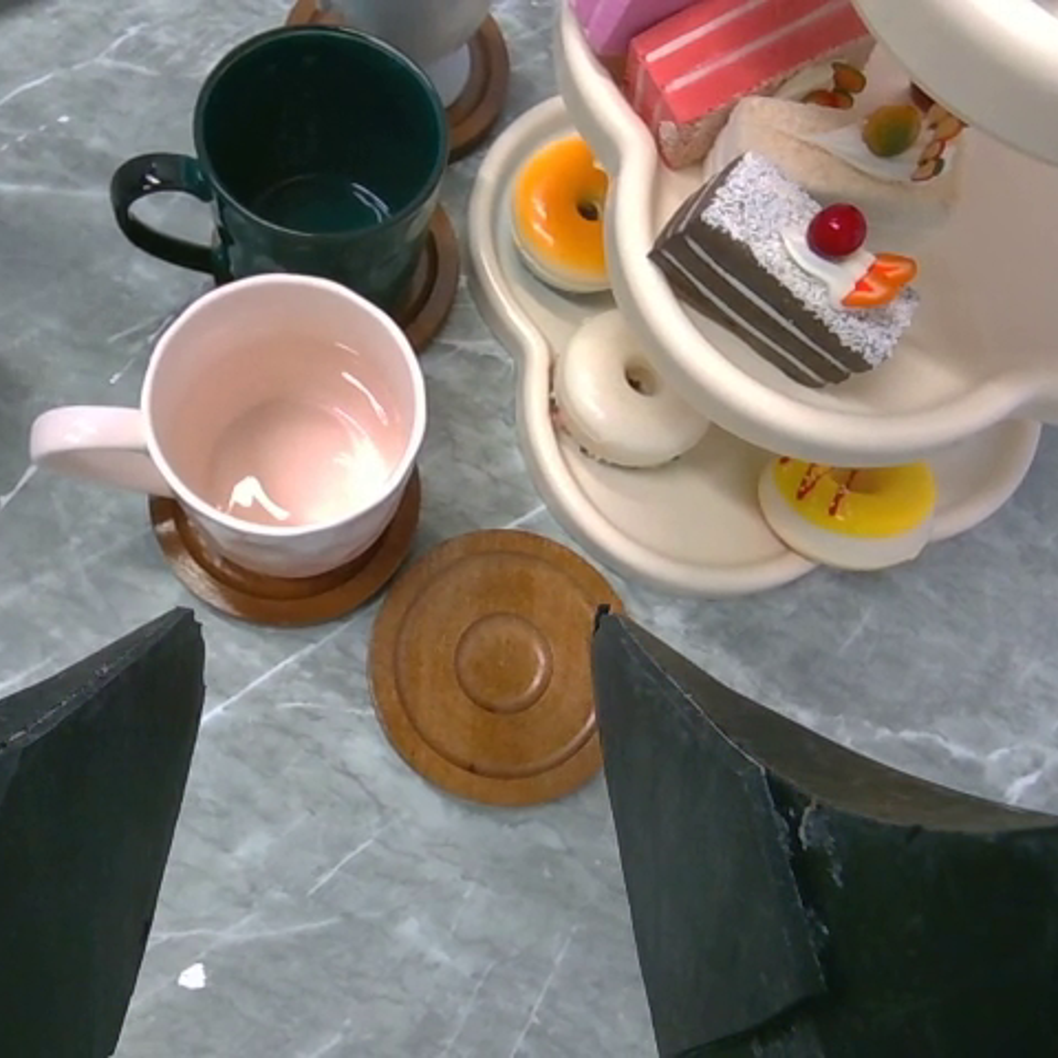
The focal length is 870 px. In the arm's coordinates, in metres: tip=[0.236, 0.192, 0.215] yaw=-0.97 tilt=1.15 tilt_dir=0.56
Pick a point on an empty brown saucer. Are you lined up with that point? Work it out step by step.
Empty brown saucer: pixel (494, 662)
Going straight down, the gripper lands at: (372, 709)
Error right in the picture: about 0.049 m
Error up in the picture: about 0.020 m
Picture right, in the arm's axes = (cos(yaw), sin(yaw)) = (cos(-0.97), sin(-0.97)) = (0.565, -0.825)
Picture up, in the arm's axes = (-sin(yaw), cos(yaw)) = (0.825, 0.565)
Move = error right * picture right + error up * picture up = 0.049 * (0.565, -0.825) + 0.020 * (0.825, 0.565) = (0.044, -0.029) m
Goal = tip + move = (0.236, 0.192) + (0.044, -0.029) = (0.280, 0.163) m
Distance to move = sqrt(0.044^2 + (-0.029)^2) = 0.053 m
Lined up (within 0.02 m)? 0.053 >= 0.02, so no
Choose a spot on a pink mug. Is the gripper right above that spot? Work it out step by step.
Pink mug: pixel (283, 430)
Going straight down, the gripper lands at: (372, 709)
Error right in the picture: about -0.039 m
Error up in the picture: about 0.111 m
Picture right, in the arm's axes = (cos(yaw), sin(yaw)) = (cos(-0.97), sin(-0.97)) = (0.565, -0.825)
Picture up, in the arm's axes = (-sin(yaw), cos(yaw)) = (0.825, 0.565)
Move = error right * picture right + error up * picture up = -0.039 * (0.565, -0.825) + 0.111 * (0.825, 0.565) = (0.070, 0.095) m
Goal = tip + move = (0.236, 0.192) + (0.070, 0.095) = (0.306, 0.287) m
Distance to move = sqrt(0.070^2 + 0.095^2) = 0.118 m
Lined up (within 0.02 m)? 0.118 >= 0.02, so no
